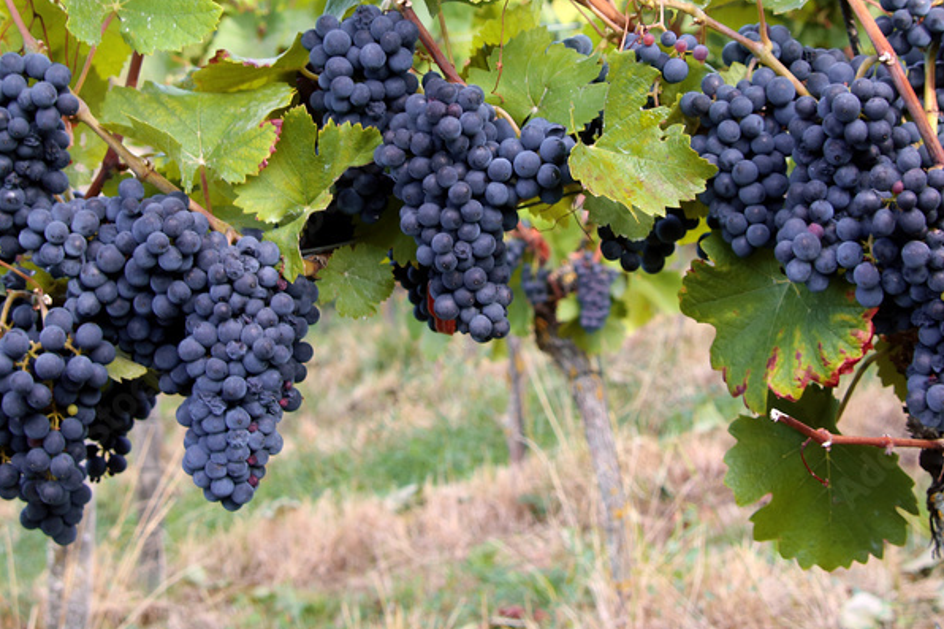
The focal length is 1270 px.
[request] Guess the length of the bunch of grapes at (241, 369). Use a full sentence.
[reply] End to end, the bunch of grapes at (241, 369) spans about 13.5 cm.
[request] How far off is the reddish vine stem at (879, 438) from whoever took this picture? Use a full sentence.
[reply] The reddish vine stem at (879, 438) sits 73.0 cm from the camera.
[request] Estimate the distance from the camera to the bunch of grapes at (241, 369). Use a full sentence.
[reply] The bunch of grapes at (241, 369) appears at a camera distance of 64.9 cm.
